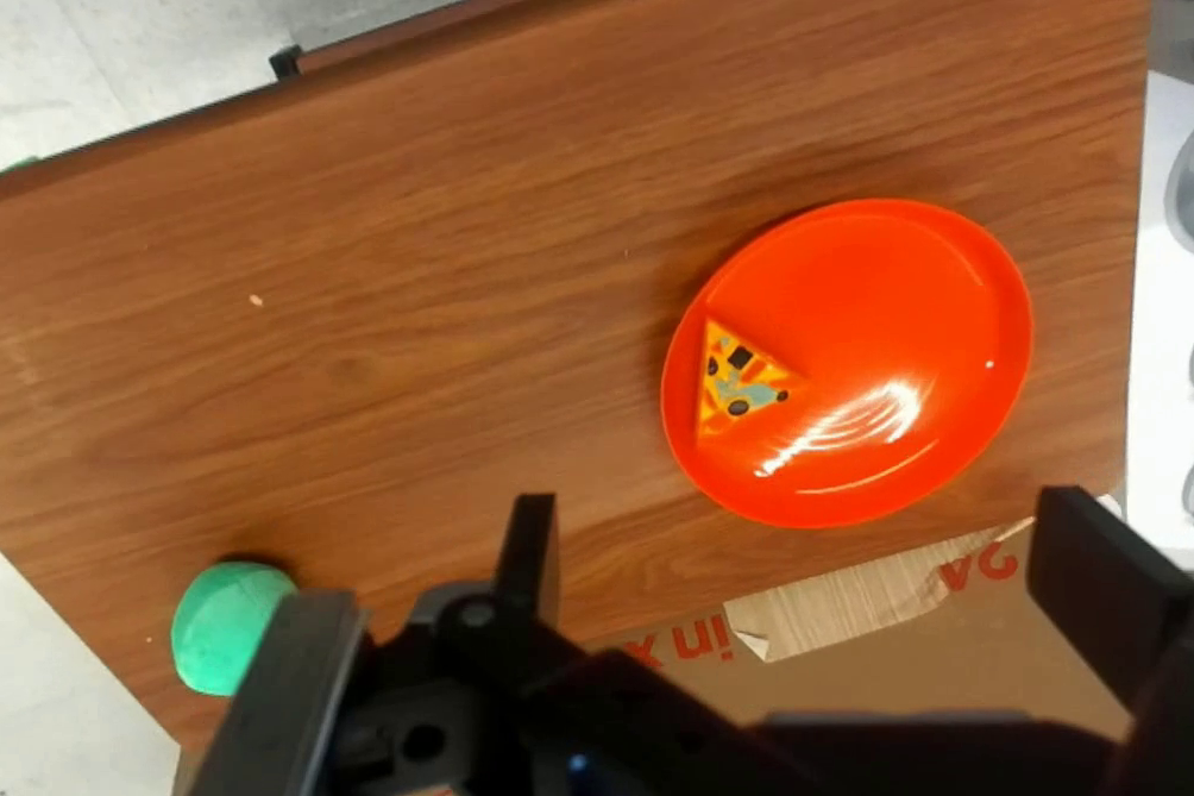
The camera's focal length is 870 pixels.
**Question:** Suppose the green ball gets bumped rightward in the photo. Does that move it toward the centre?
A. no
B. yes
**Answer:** B

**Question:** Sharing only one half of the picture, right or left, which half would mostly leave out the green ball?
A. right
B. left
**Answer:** A

